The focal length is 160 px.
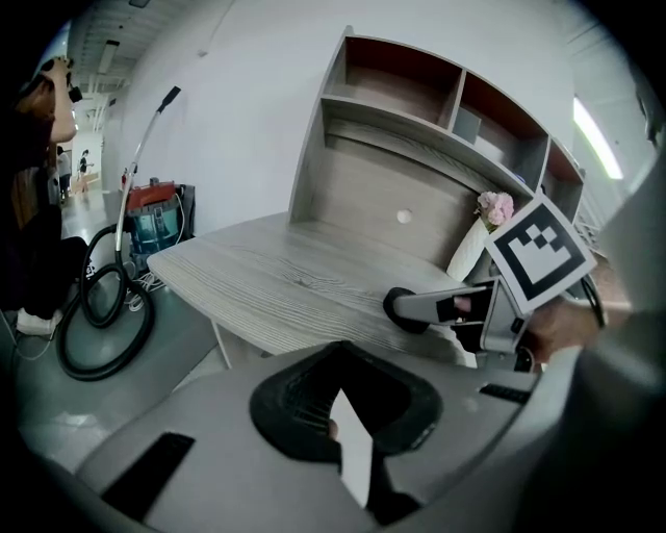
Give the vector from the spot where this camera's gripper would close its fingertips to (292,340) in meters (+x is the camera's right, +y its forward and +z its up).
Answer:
(-0.047, 0.023, -0.016)

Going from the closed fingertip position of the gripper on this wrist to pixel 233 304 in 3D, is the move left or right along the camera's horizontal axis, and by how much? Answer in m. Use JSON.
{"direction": "left", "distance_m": 0.114}

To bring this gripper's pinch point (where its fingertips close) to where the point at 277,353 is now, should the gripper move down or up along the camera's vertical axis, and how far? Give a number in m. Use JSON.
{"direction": "down", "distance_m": 0.024}

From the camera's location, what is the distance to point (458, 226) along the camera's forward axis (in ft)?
1.419

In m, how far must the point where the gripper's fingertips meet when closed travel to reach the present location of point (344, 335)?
0.050

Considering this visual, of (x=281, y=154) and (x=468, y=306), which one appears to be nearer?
(x=468, y=306)

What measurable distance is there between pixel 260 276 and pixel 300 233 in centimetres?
19.6

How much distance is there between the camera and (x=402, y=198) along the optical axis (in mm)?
448

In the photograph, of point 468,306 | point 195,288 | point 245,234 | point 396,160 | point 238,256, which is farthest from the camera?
point 396,160

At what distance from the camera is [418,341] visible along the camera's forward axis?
17.2cm

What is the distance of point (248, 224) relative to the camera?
0.331 m

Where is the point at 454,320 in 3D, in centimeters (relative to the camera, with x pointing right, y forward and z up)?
(10.3, 11.4, -4.8)

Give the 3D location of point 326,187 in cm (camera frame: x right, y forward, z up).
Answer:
(-3.1, 48.1, 25.2)

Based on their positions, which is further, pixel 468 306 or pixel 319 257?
pixel 319 257

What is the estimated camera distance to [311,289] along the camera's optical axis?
0.205 metres

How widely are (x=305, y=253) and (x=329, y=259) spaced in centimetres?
4.6

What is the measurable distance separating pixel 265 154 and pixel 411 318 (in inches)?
28.13

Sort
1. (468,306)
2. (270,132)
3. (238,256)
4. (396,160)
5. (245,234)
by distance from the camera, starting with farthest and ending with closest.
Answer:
(270,132)
(396,160)
(245,234)
(238,256)
(468,306)

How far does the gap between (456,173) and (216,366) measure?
0.991m

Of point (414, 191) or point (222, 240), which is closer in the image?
point (222, 240)

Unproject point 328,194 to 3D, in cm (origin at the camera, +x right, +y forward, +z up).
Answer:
(-2.5, 48.8, 23.3)

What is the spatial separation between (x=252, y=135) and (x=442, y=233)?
824 mm

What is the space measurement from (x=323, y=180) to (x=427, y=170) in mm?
326

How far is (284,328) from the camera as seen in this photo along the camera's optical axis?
14.2 cm

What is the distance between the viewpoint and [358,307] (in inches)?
7.87

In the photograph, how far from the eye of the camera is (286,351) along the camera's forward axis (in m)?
0.123

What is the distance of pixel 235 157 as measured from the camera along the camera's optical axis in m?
0.554
